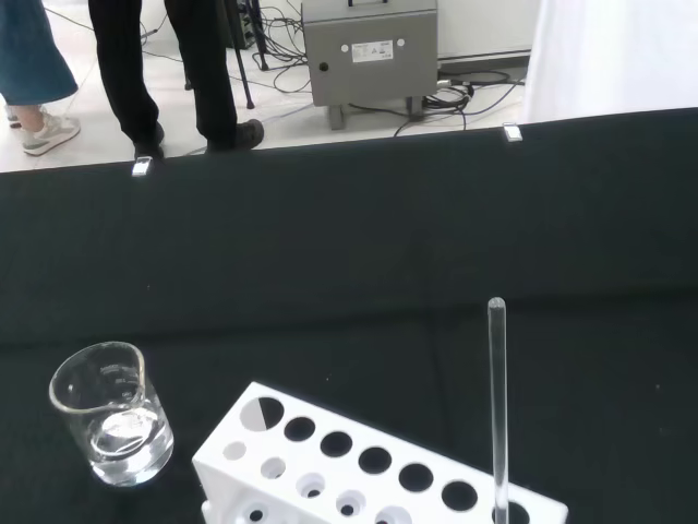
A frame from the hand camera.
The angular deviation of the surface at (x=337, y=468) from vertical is 88°.
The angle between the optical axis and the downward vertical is 50°.
